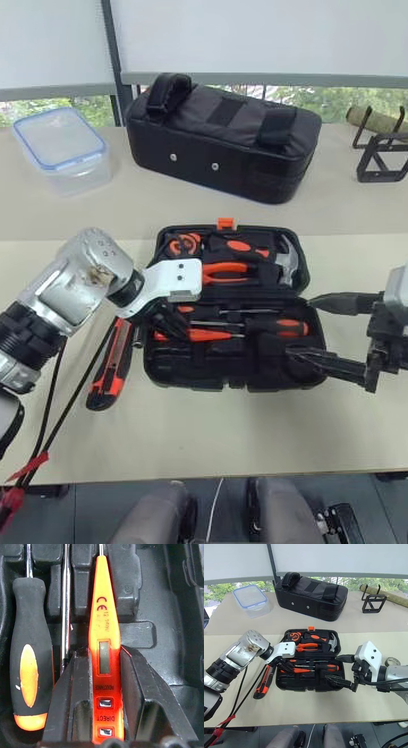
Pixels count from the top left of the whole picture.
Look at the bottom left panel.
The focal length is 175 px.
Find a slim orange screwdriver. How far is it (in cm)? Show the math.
Position in the image: (101, 637)
Opposite edges: (89, 649), (120, 648)
Size in pixels = √((120 - 89)² + (649 - 648)²) = 31 px
True size ≈ 1.6 cm
Distance from the camera = focal length · true size / size in pixels = 175 · 1.6 / 31 = 9.0 cm
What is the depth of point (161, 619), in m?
0.121
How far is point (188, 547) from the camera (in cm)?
11.2
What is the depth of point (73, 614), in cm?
10.5
